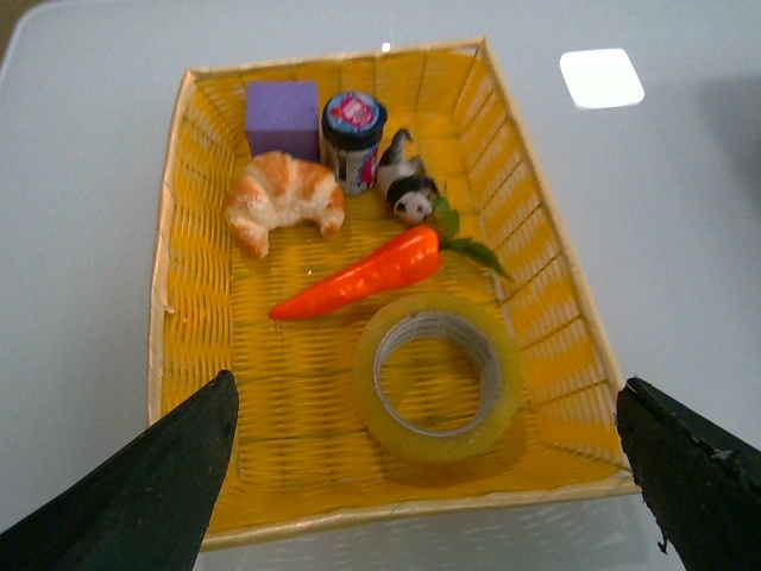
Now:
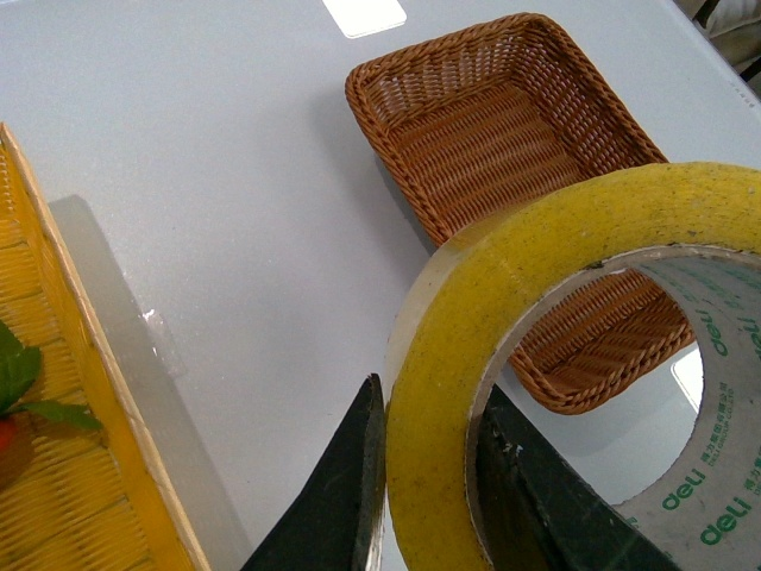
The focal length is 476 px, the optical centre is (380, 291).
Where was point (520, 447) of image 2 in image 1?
on the gripper
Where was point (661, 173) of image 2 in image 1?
moved
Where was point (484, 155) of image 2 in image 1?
out of view
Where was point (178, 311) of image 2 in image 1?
[567, 223]
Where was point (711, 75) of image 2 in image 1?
out of view
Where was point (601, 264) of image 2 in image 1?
moved
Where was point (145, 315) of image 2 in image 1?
hidden
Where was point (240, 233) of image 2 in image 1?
[624, 178]
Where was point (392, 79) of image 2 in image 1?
out of view
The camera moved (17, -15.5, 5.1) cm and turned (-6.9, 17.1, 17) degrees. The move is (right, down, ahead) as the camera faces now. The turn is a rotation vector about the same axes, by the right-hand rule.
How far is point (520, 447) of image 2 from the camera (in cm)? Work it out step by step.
Same point in image 1: it moves with the camera, so can't triangulate
Depth by eye ≈ 7.5 cm
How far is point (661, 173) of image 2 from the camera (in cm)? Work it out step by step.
Same point in image 1: it moved, so can't triangulate
Depth by eye ≈ 8.2 cm
